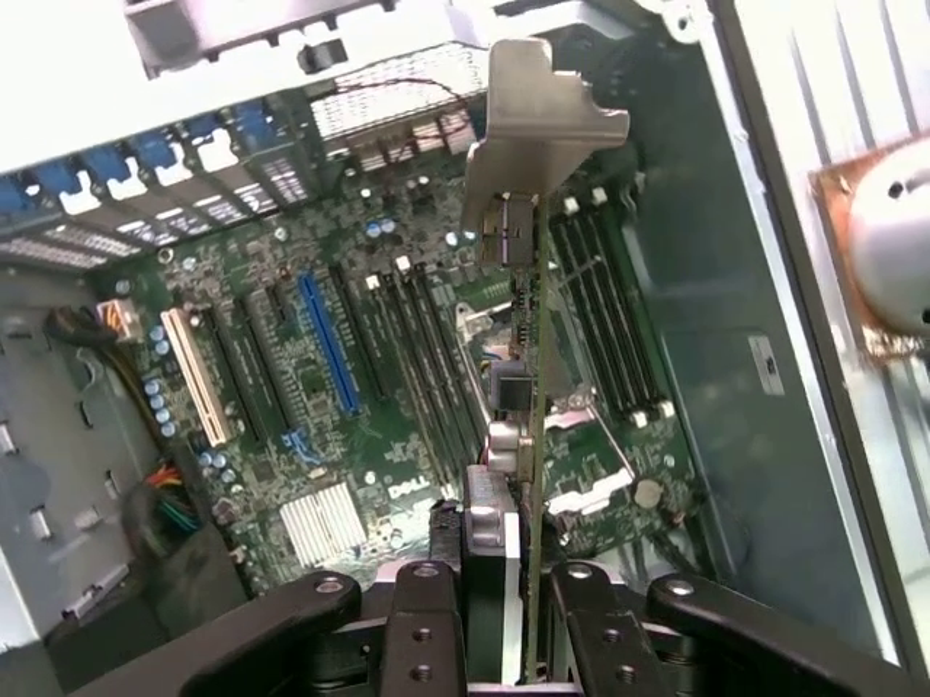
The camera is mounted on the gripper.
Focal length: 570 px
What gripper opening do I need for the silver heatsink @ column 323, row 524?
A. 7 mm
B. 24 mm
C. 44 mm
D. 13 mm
C

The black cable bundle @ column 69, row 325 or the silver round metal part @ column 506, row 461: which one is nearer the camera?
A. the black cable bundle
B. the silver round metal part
B

